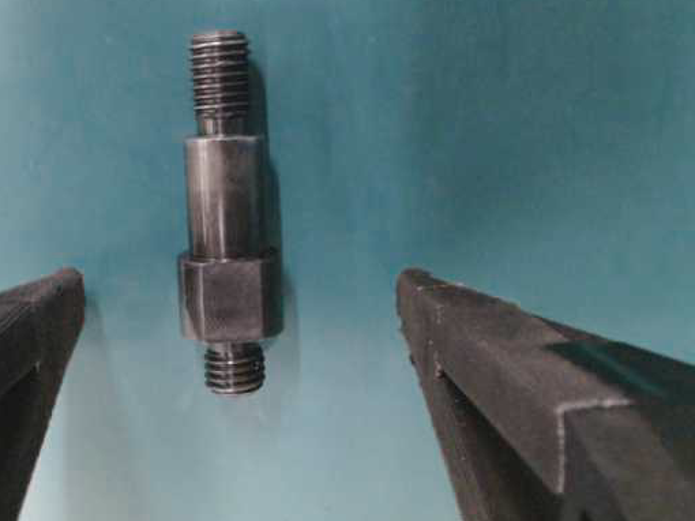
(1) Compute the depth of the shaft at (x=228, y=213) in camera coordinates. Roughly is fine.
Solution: I'd estimate 16cm.
